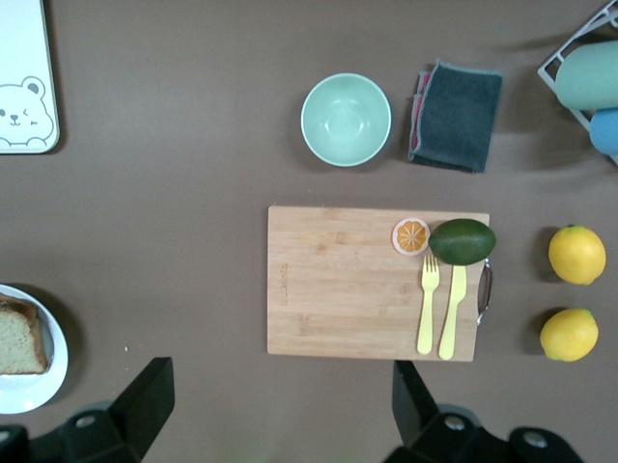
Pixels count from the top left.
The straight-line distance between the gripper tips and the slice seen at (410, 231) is 17 inches.
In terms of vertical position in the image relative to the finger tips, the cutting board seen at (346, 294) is further up.
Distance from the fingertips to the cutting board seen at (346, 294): 16 inches.
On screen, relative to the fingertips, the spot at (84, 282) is higher.
